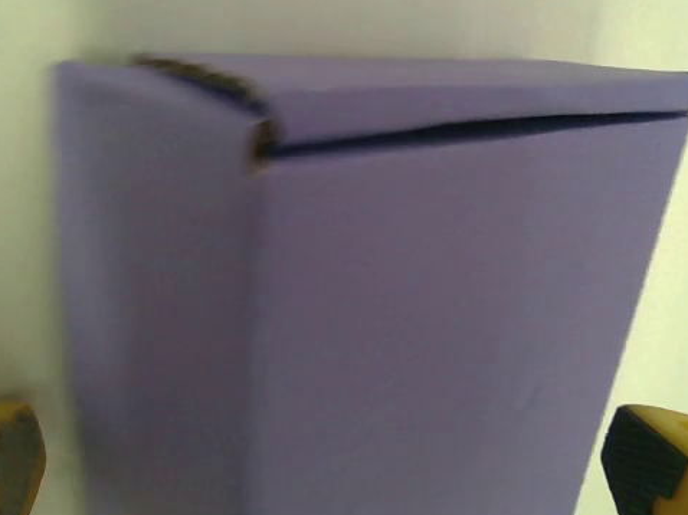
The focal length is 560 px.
### Give the pixel coordinates of the paper box. If it isn't there, say unknown.
[431, 314]

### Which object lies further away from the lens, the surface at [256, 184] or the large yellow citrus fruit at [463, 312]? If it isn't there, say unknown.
unknown

